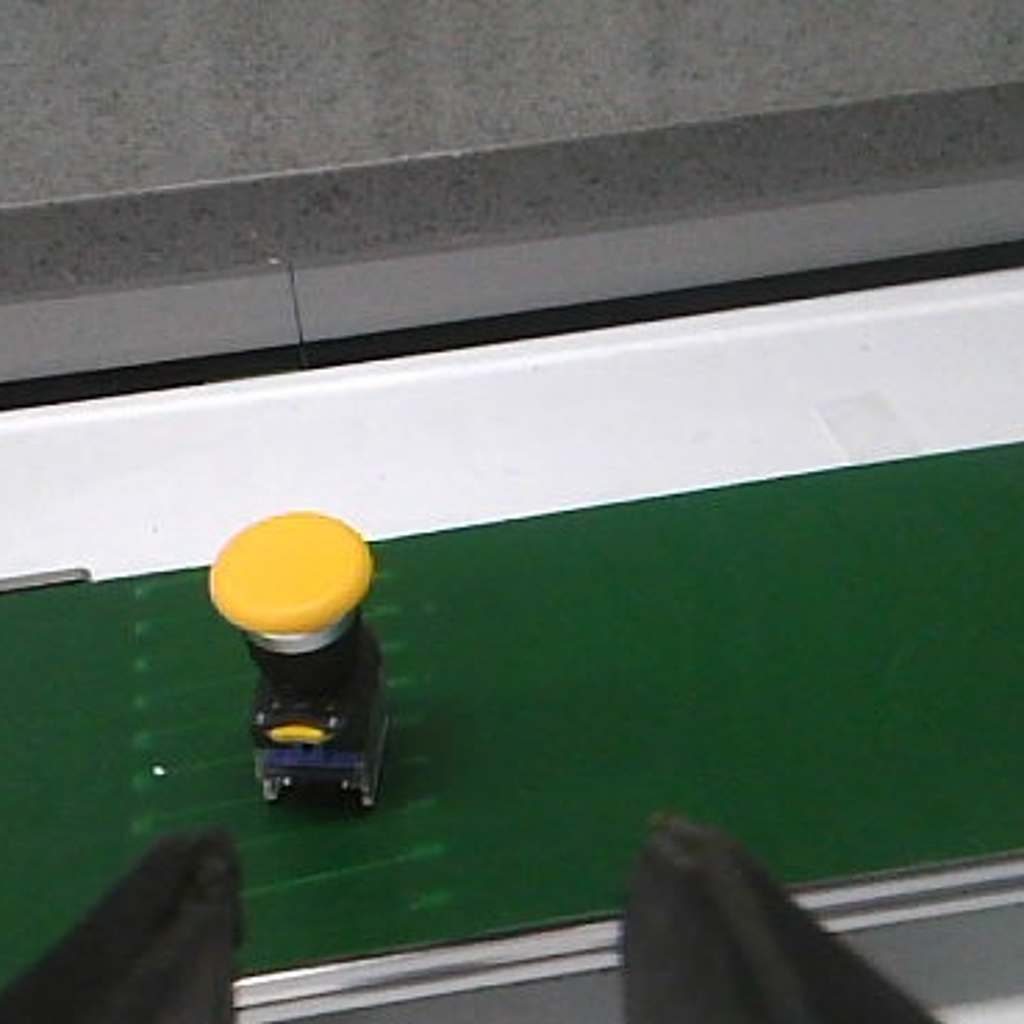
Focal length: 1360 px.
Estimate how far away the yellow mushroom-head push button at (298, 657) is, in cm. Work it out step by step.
Real span ~ 7.1 cm
Endpoints: (286, 515), (310, 789)
Apparent span = sqrt((310 - 286)**2 + (789 - 515)**2) = 275 px
Distance from the camera = focal length * real span / apparent span = 1360 * 7.1 / 275 = 35.1 cm
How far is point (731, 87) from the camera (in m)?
0.57
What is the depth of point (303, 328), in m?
0.61
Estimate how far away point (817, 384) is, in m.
0.58
